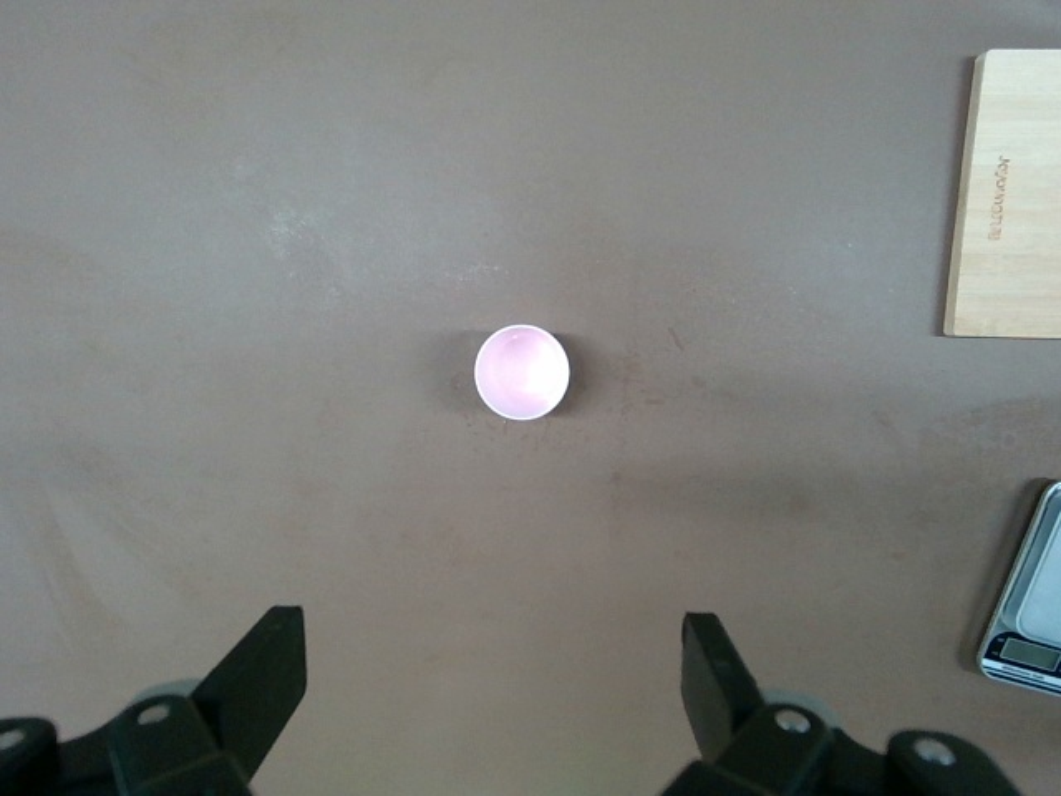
object width the pink cup:
8.3 centimetres
camera-to-pink cup distance:
59.5 centimetres
